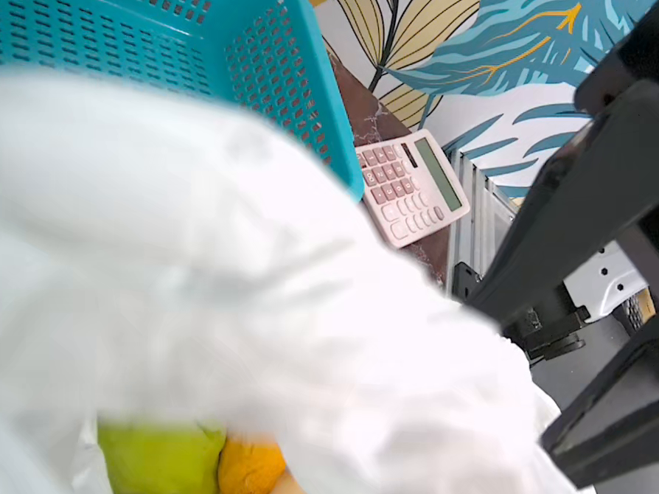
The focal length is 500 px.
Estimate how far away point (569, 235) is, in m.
0.11
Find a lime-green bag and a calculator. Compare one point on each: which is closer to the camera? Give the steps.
Lime-green bag: at (160, 460), depth ≈ 26.1 cm
Calculator: at (415, 202), depth ≈ 59.0 cm
Depths: 26.1 < 59.0
Closer: lime-green bag
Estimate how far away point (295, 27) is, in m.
0.44
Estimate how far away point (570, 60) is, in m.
0.66
